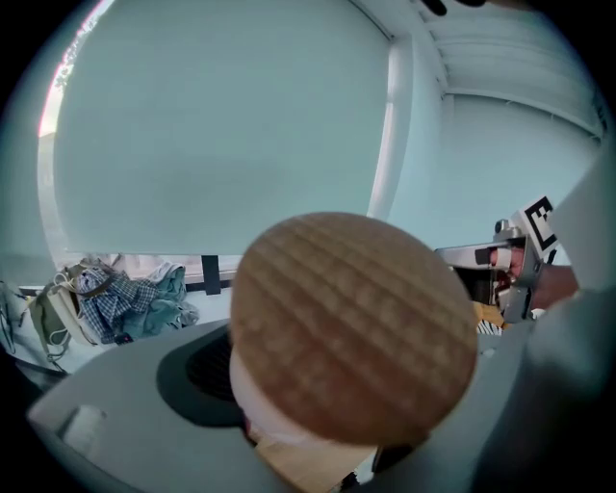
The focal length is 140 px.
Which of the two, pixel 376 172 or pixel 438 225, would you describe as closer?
pixel 376 172

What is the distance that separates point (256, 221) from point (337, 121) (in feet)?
2.073

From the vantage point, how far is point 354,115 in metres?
0.610

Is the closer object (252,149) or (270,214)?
(252,149)

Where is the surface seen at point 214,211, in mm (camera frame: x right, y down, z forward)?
(-359, -132, 495)

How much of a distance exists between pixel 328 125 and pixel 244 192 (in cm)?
50.4

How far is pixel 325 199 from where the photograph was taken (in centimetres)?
73.1

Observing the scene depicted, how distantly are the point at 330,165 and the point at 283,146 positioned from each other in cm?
25.5

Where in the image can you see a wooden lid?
(351, 328)

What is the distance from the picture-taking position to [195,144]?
1.203 ft

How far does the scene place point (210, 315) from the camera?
0.531 m

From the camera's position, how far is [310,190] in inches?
26.24

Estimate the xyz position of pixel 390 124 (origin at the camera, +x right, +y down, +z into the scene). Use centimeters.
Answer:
(55.3, -81.2, 72.7)

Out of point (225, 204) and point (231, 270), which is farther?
point (231, 270)

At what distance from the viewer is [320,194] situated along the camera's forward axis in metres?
0.700

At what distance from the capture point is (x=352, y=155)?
27.72 inches

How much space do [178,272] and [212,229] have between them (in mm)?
272

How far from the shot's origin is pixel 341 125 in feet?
1.979
